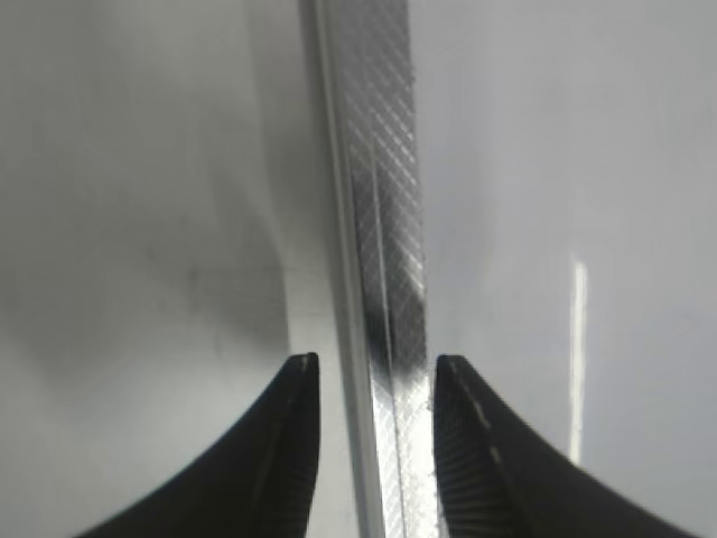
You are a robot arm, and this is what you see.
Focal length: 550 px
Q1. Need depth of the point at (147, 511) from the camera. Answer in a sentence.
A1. The distance between the lens and the point at (147, 511) is 0.066 meters.

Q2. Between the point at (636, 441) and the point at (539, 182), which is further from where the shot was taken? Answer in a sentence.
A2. Of the pair the point at (539, 182) and the point at (636, 441), the one farther out is the point at (636, 441).

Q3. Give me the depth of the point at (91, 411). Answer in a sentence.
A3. The point at (91, 411) has a depth from the camera of 0.119 meters.

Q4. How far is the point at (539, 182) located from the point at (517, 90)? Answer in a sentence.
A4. A straight line from the point at (539, 182) to the point at (517, 90) would be 0.023 meters long.

